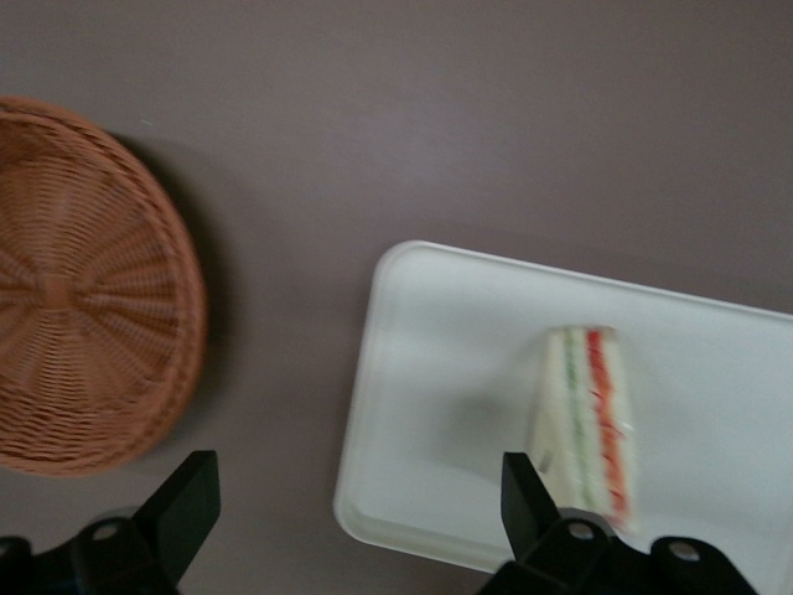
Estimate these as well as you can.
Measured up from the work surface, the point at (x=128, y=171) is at 5 centimetres.
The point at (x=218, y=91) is 0 centimetres above the work surface.
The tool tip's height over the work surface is 23 centimetres.
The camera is 38 centimetres above the work surface.
